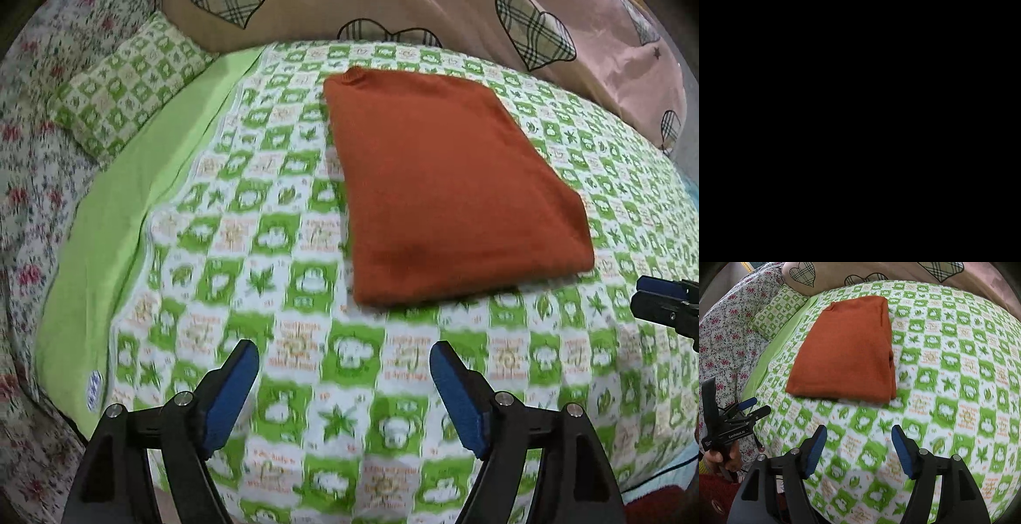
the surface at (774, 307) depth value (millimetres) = 440
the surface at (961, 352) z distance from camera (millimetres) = 160
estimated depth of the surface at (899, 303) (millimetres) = 257
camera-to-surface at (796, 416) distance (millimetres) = 243
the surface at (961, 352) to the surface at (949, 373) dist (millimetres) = 59
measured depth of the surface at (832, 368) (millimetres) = 215
